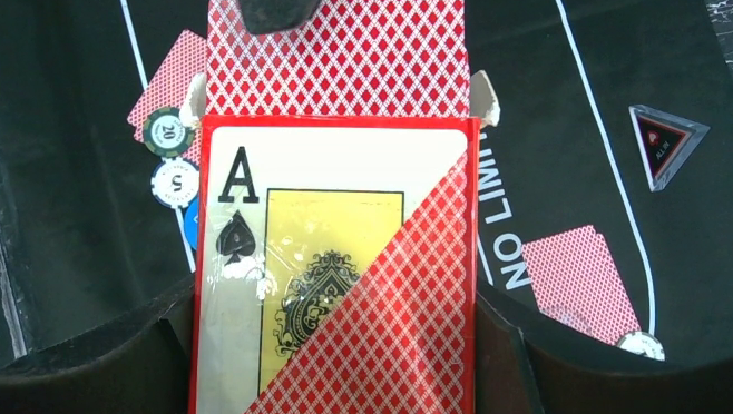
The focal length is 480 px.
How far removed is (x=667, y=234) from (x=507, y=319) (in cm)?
37.1

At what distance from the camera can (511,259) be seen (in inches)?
15.15

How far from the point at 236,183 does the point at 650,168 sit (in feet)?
1.27

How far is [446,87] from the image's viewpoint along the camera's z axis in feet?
0.37

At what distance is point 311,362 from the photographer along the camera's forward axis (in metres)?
0.10

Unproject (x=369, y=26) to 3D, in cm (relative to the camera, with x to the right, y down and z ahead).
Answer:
(0.1, -4.3, 11.4)

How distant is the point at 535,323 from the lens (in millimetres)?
94

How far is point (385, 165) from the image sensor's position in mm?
110

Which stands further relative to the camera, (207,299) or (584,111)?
(584,111)

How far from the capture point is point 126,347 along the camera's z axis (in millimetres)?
78

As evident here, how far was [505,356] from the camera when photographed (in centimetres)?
9.0

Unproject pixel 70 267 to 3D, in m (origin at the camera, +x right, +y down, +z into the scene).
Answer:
(-0.225, 0.046, 0.353)

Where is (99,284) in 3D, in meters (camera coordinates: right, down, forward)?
(-0.203, 0.059, 0.354)

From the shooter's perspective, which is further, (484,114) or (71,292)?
(71,292)

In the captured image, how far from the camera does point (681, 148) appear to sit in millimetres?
360

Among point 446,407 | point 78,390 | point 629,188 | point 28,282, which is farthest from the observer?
point 629,188

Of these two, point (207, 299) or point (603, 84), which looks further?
point (603, 84)

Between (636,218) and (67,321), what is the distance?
0.45 m

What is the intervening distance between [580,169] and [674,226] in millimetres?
88

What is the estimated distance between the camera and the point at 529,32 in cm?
40.5

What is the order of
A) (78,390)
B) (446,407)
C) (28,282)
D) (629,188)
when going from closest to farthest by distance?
(78,390) < (446,407) < (28,282) < (629,188)

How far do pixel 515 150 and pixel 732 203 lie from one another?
0.18 m

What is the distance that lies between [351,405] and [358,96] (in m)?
0.07
